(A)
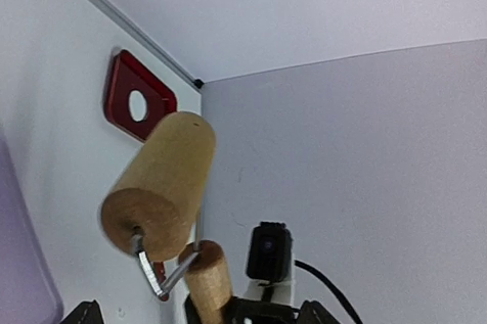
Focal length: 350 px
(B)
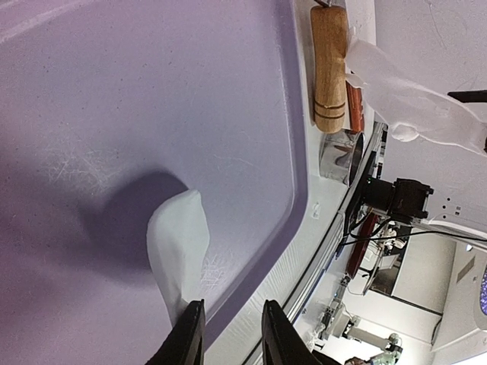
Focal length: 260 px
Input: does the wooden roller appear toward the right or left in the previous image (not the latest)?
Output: left
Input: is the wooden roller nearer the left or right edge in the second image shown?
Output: right
